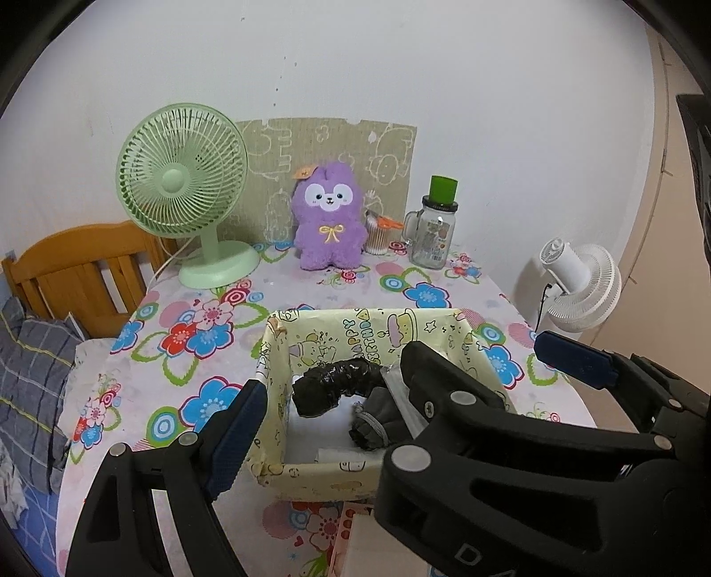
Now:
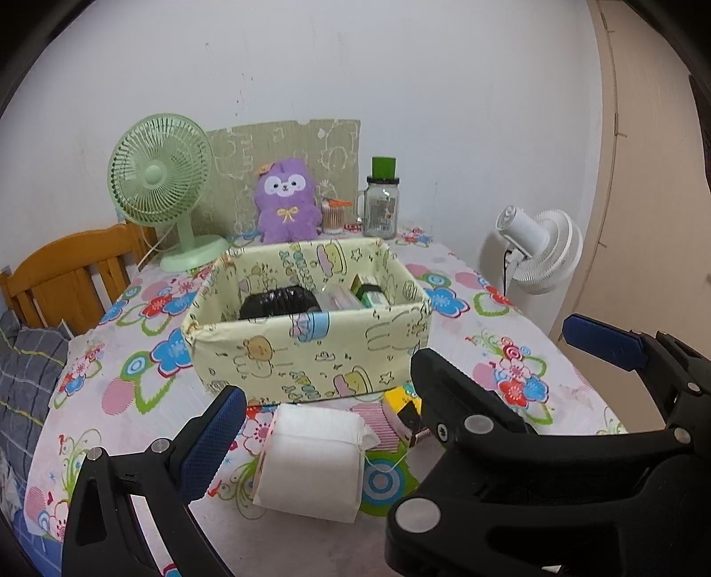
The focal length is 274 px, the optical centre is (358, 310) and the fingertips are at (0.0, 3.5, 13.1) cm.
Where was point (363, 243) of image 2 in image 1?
[440, 314]
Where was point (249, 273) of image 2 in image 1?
[304, 339]
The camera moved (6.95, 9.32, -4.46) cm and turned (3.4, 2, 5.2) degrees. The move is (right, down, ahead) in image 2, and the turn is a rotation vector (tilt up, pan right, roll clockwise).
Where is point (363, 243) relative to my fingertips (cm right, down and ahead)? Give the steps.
Match in image 1: (440, 314)
Lens distortion: small
With the camera's turn undone = (440, 314) rotated by (-3.4, -2, -5.2) degrees = (431, 323)
Parallax in y = 323 - 243 = 80 px
Pixels from centre = 323 - 310 = 13 px
Depth = (focal length * move down - pixels from centre * move ahead) / parallax = (274 * 9.32 - 13 * (-4.46)) / 80 = (2553.68 - (-57.98)) / 80 = 2611.66 / 80 = 32.6 cm
Right of the camera ~ 0.6 cm
Down from the camera ~ -8.2 cm
Offset = (right, down, depth) - fingertips = (0.6, -8.2, 32.6) - (0.0, 3.5, 13.1) = (0.6, -11.7, 19.5) cm
Between the fingers? no
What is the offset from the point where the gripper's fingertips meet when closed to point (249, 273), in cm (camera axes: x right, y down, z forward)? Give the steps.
Match in image 1: (304, 339)
Lens distortion: small
With the camera's turn undone = (304, 339) rotated by (-3.4, -2, -5.2) degrees = (297, 361)
Parallax in y = 361 - 273 = 88 px
Pixels from centre = 361 - 310 = 51 px
Depth = (focal length * move down - pixels from centre * move ahead) / parallax = (274 * 9.32 - 51 * (-4.46)) / 88 = (2553.68 - (-227.46)) / 88 = 2781.14 / 88 = 31.6 cm
Right of the camera ~ -13.3 cm
Down from the camera ~ -4.5 cm
Offset = (right, down, depth) - fingertips = (-13.3, -4.5, 31.6) - (0.0, 3.5, 13.1) = (-13.3, -8.0, 18.5) cm
Between the fingers? no
